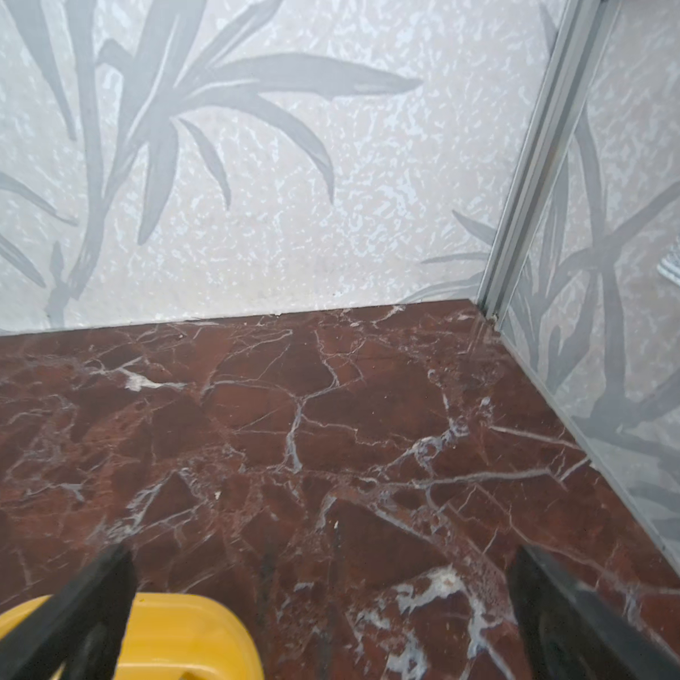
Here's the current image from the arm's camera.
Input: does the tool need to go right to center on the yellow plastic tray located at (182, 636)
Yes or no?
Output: no
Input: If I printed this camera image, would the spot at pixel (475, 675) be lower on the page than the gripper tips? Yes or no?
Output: yes
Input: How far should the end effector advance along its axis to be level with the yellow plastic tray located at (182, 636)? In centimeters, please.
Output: ~5 centimeters
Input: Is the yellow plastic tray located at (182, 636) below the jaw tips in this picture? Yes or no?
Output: yes
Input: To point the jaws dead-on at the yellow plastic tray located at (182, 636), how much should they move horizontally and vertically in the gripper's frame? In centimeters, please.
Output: 7 centimeters to the left / 13 centimeters down
